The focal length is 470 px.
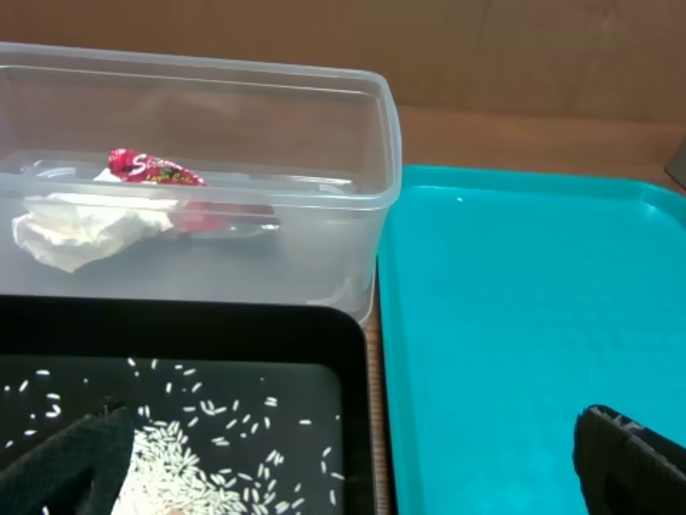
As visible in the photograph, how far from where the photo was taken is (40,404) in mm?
245

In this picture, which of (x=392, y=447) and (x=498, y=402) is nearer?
(x=392, y=447)

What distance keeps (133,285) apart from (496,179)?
325mm

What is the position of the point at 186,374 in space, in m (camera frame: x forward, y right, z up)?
(0.265, -0.089, -0.066)

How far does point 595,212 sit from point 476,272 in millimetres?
160

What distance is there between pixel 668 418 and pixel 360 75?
0.311 m

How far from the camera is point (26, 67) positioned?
1.184ft

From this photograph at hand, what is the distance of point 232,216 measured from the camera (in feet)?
0.803

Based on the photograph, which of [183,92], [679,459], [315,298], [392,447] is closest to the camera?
[679,459]

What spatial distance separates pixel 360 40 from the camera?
1.788 feet

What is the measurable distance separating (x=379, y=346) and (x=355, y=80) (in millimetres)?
206

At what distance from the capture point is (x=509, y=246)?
14.82 inches

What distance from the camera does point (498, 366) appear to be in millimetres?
284

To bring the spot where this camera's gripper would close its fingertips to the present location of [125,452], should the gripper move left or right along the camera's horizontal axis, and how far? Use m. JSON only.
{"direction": "left", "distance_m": 0.046}

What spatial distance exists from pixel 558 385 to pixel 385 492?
129 millimetres

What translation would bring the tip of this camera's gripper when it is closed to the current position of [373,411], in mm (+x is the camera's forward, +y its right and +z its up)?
(160, 15, -51)

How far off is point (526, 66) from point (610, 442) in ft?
1.894

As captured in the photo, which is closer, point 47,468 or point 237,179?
point 47,468

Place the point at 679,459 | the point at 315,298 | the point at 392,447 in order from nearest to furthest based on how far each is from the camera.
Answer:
1. the point at 679,459
2. the point at 392,447
3. the point at 315,298

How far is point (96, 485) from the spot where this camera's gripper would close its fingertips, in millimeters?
48

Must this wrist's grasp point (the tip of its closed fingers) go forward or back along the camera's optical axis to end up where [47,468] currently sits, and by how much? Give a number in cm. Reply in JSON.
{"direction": "back", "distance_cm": 2.4}

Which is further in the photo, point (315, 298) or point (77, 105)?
point (77, 105)

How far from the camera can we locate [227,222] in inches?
9.75

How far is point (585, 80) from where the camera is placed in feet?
1.875

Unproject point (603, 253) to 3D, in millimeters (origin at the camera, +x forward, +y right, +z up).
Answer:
(378, 217, 3)

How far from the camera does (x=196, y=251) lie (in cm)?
26.3

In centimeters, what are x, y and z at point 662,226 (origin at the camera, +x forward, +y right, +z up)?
(41.2, 29.2, 2.8)
